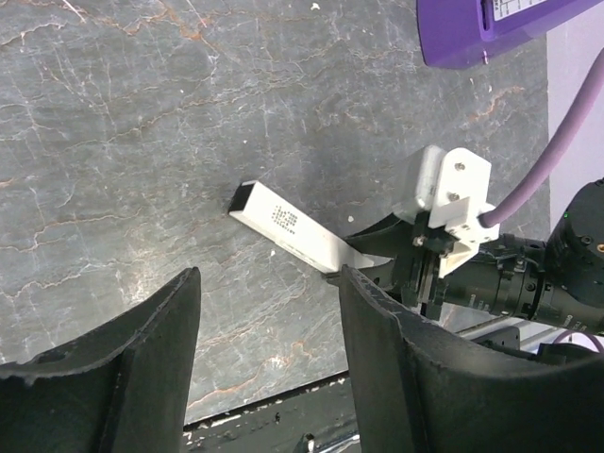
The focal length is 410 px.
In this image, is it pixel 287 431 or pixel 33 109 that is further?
pixel 287 431

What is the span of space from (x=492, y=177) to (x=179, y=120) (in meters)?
0.454

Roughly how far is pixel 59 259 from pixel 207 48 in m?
0.190

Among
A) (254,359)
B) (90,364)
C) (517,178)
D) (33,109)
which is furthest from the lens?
(517,178)

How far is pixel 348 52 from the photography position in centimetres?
40.8

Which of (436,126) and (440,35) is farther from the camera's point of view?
(436,126)

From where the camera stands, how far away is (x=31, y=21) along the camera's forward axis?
239 millimetres

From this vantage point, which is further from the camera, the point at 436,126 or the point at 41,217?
the point at 436,126

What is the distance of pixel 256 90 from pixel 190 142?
0.257 feet

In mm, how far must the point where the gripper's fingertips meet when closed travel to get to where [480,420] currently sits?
101

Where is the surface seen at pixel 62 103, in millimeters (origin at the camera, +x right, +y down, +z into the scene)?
(-154, -79, 250)

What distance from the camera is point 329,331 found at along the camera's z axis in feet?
1.290

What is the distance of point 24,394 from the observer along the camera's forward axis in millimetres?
43

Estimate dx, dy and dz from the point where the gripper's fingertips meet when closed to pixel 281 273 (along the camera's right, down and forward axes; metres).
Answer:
(-0.006, 0.021, 0.209)

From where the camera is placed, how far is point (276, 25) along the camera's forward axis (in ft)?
1.160

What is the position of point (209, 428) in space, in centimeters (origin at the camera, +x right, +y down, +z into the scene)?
(-7.3, 15.9, 31.4)

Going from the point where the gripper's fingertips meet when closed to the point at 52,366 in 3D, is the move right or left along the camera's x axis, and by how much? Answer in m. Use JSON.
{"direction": "left", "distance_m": 0.028}

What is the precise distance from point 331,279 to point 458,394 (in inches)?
12.71

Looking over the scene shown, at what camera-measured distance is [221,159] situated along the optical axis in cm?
32.0

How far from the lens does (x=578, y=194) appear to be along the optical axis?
226 mm

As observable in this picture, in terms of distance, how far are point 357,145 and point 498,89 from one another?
30.8 cm

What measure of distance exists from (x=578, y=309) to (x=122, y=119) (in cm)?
32.3

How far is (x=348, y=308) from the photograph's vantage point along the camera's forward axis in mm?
130

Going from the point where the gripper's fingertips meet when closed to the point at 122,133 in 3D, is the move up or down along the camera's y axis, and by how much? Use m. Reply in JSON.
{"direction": "up", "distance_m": 0.084}

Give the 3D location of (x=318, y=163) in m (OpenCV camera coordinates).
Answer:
(0.015, -0.059, 0.383)

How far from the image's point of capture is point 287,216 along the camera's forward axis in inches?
13.11

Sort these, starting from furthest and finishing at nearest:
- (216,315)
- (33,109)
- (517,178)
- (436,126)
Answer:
1. (517,178)
2. (436,126)
3. (216,315)
4. (33,109)
